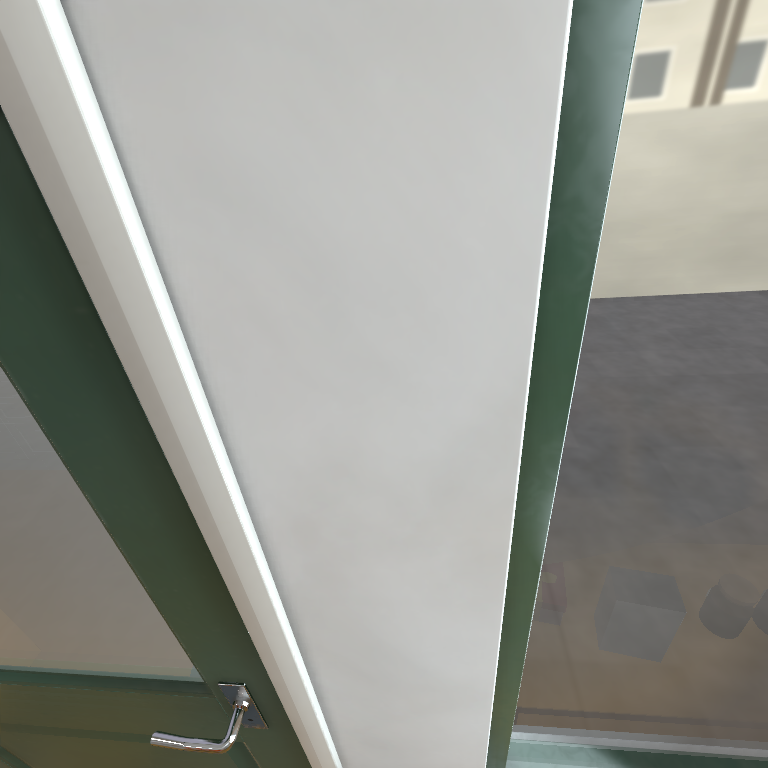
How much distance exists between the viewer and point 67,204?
0.819 feet

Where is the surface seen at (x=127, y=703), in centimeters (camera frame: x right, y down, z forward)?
(-42.1, 52.4, 68.6)

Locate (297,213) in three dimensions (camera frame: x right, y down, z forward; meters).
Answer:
(-0.052, -0.103, 0.253)

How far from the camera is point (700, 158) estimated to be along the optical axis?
146.89 inches

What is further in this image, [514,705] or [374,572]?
[514,705]

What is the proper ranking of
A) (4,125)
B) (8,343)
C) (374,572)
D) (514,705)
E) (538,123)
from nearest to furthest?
(538,123) → (4,125) → (8,343) → (374,572) → (514,705)

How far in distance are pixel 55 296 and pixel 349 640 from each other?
0.47 meters

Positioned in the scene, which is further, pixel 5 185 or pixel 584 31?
pixel 5 185

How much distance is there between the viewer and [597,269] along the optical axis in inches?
169.86

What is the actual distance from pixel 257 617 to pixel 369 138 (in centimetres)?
49.1

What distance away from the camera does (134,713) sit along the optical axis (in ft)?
2.32

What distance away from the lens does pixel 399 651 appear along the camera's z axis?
1.694 feet

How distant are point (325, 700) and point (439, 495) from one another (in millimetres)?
455

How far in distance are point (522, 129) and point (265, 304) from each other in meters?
0.19

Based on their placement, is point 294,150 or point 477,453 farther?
point 477,453

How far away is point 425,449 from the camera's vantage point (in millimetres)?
342

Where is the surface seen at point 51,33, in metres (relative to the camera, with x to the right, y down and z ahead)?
(-0.164, -0.172, 0.206)

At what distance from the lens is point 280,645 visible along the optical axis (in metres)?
0.51

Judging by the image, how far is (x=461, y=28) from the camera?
7.93 inches

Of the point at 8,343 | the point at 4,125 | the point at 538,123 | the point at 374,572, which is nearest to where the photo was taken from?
the point at 538,123

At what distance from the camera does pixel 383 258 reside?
0.26 metres

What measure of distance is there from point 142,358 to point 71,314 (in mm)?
64

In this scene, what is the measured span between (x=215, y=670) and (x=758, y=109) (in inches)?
206.07
